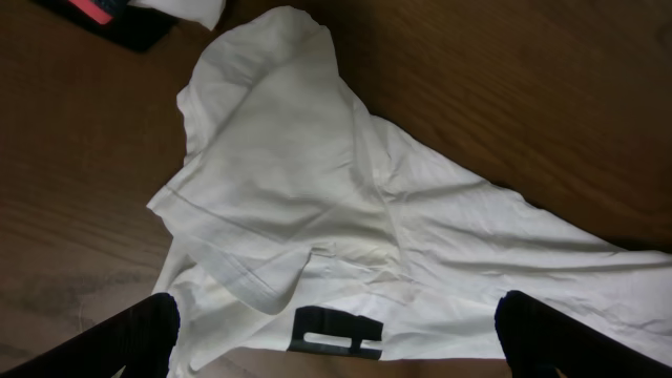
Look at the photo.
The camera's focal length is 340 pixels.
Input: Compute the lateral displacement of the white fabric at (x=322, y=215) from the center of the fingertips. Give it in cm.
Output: left 1.3 cm
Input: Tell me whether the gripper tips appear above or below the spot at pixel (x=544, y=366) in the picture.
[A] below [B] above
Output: [B] above
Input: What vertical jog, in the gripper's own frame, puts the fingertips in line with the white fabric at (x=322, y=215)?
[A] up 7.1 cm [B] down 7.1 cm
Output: [B] down 7.1 cm
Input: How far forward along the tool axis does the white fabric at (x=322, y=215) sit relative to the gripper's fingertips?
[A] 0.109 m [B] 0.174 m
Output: [B] 0.174 m
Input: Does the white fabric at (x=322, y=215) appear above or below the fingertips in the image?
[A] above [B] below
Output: [A] above
